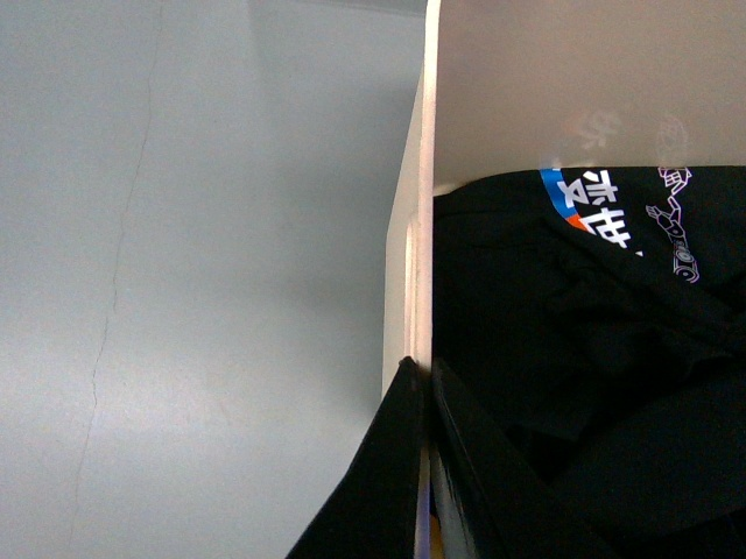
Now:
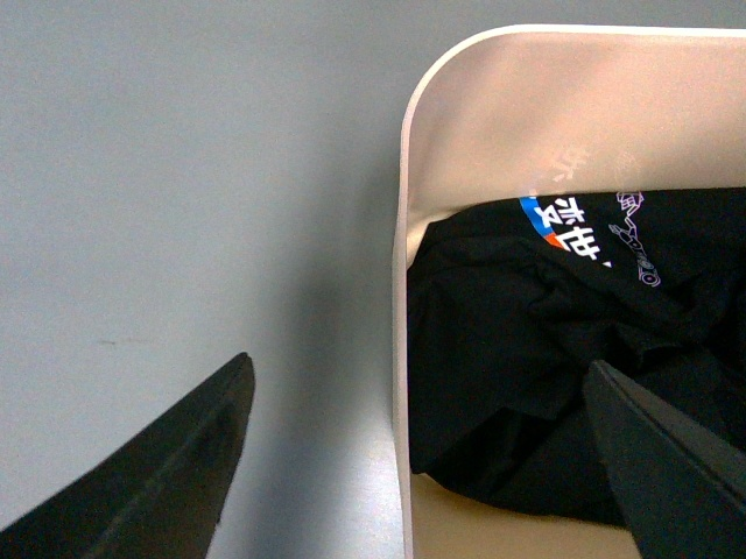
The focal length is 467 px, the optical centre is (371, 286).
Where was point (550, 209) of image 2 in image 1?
[577, 184]
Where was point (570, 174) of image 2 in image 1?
[602, 141]
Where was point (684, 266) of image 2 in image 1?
[733, 258]
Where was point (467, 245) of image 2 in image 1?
[479, 225]
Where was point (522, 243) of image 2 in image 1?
[543, 226]
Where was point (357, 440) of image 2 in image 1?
hidden
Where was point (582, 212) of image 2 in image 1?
[615, 189]
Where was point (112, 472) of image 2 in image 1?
on the gripper
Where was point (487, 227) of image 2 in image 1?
[502, 205]
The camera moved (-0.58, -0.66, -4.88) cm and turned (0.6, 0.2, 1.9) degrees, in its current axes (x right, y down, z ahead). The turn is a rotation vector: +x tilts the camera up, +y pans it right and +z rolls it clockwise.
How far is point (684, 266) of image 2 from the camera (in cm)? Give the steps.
Match in image 1: (733, 258)
Lens distortion: small
Without the rotation = (733, 258) rotated by (-0.6, -0.2, -1.9) degrees = (729, 251)
Disparity in x = 729 − 684 = 45 px
Pixels from centre = 729 − 371 = 358 px
Depth = (focal length × move right − pixels from centre × move ahead) ÷ disparity = (467 × (-0.58) − 358 × (-4.88)) ÷ 45 = (-270.86 − (-1747.04)) ÷ 45 = 1476.18 ÷ 45 = 32.8 cm
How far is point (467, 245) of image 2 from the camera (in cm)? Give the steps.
Match in image 1: (479, 225)
Lens distortion: small
Without the rotation = (479, 225) rotated by (-0.6, -0.2, -1.9) degrees = (475, 227)
Disparity in y = 227 − 245 = -18 px
Pixels from centre = 227 − 286 = -59 px
Depth = (focal length × move down − pixels from centre × move ahead) ÷ disparity = (467 × (-0.66) − (-59) × (-4.88)) ÷ (-18) = (-308.22 − 287.92) ÷ (-18) = -596.14 ÷ (-18) = 33.1 cm
